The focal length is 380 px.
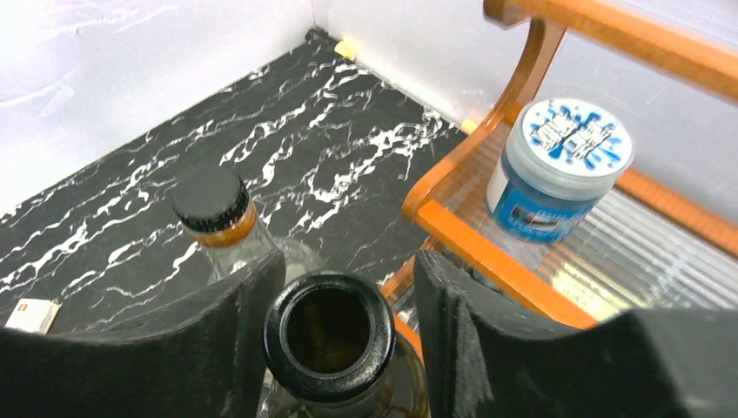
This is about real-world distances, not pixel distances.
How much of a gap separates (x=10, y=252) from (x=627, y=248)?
59.3 centimetres

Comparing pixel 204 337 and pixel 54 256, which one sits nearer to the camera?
pixel 204 337

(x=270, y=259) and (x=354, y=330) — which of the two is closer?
(x=354, y=330)

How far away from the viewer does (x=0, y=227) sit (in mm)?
429

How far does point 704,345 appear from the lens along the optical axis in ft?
0.10

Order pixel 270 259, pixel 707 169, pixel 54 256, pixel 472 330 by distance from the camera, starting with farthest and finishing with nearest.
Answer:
pixel 54 256
pixel 707 169
pixel 270 259
pixel 472 330

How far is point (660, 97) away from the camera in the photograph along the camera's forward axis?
35.5 centimetres

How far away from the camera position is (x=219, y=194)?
0.15 meters

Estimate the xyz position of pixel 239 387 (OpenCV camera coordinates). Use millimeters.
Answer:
(-33, 44, 94)

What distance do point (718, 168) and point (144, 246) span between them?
1.938 feet

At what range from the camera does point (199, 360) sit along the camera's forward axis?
0.235 ft

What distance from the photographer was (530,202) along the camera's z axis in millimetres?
222

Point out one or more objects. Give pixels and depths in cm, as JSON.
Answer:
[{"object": "blue-lidded jar", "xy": [561, 165], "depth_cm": 19.6}]

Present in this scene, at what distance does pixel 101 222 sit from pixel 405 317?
0.36 metres

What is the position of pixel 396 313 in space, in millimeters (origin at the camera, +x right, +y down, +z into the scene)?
(26, 99, 371)

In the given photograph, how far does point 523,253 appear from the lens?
0.24m

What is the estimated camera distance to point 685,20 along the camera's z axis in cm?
30.7

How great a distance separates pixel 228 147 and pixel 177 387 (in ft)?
1.56
